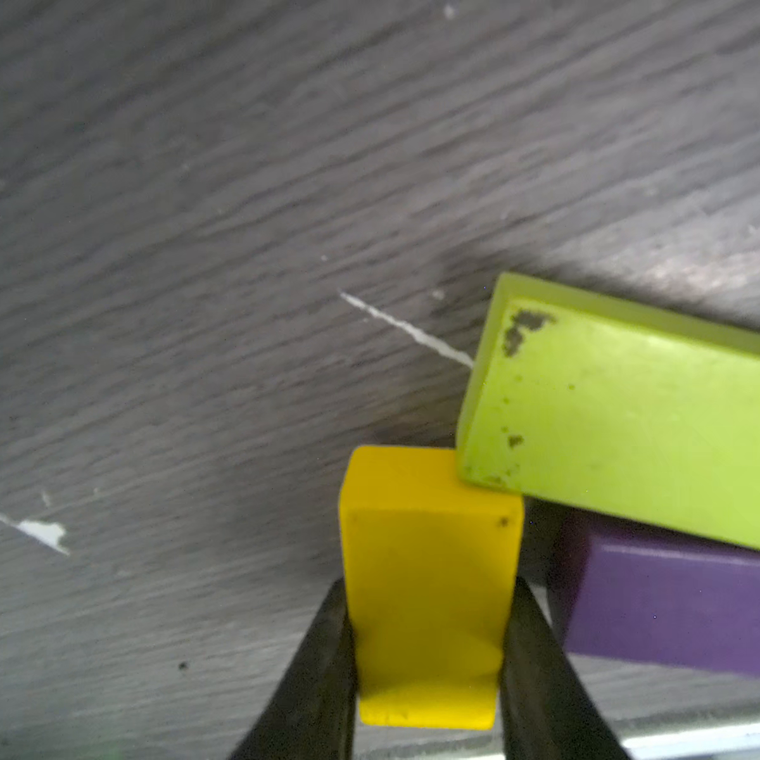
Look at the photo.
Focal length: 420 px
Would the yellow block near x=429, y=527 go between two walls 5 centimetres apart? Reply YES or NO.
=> YES.
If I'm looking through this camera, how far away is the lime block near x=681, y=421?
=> It's 6.1 centimetres away.
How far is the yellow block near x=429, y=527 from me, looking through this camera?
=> About 6.7 centimetres from the camera.
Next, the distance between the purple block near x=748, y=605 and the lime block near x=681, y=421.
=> Roughly 4.1 centimetres.
